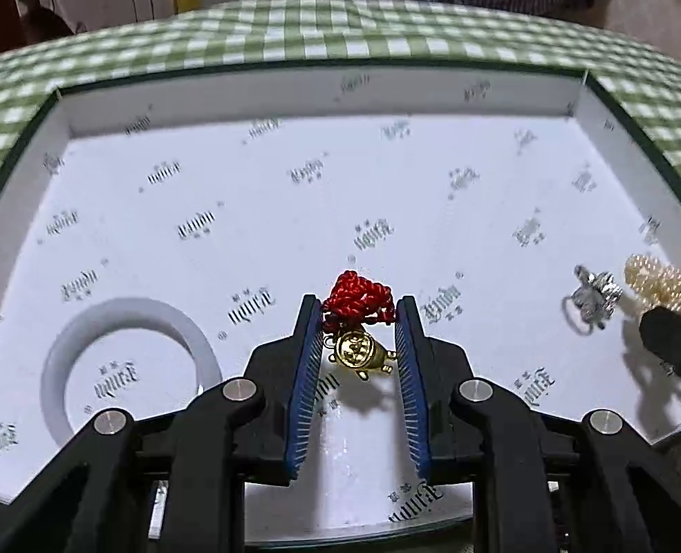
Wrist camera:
- Report the depth value at the point at column 86, row 372. Roughly is fine. Say it as you would aloud.
- five inches
- So which is further, the point at column 319, row 200 or the point at column 12, row 62?
- the point at column 12, row 62
- Report the depth value at the point at column 489, row 294. Roughly is fine. Say it as you would aloud.
- seven inches
- The point at column 184, row 254: more than 4 inches from the lens or not? Yes or no?
- yes
- closer one? the point at column 23, row 142 / the point at column 80, row 345
- the point at column 80, row 345
